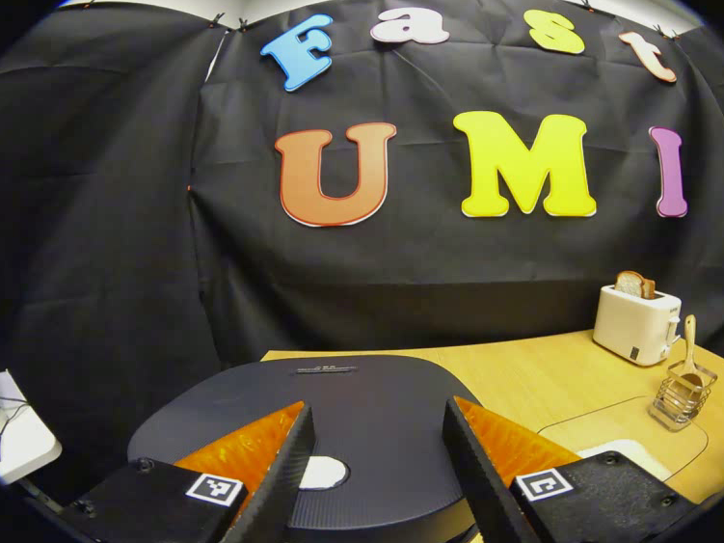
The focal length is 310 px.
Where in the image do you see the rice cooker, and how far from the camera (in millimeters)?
[344, 411], 179 millimeters

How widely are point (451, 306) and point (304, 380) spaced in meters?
0.533

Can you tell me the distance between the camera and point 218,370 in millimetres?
815

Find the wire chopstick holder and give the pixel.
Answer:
(682,401)

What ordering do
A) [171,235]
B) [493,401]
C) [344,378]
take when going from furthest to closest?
[171,235]
[493,401]
[344,378]

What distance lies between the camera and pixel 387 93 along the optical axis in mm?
661

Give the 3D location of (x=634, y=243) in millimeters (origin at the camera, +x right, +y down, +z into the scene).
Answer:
(698, -89, 549)

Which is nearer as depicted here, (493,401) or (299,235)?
(493,401)

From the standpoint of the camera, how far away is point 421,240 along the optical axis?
68.5 centimetres

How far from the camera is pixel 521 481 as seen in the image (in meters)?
0.059

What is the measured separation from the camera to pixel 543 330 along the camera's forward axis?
27.00 inches

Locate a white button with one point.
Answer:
(322,474)

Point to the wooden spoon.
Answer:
(688,339)

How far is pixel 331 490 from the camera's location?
10.0 centimetres

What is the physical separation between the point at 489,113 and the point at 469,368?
0.668m

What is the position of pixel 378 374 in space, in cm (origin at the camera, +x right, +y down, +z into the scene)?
(1.3, 9.8, 24.1)

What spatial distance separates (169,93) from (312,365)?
0.960m

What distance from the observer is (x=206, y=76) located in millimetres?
723

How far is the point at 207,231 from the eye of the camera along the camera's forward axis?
77.2cm

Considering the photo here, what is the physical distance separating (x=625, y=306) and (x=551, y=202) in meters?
0.321
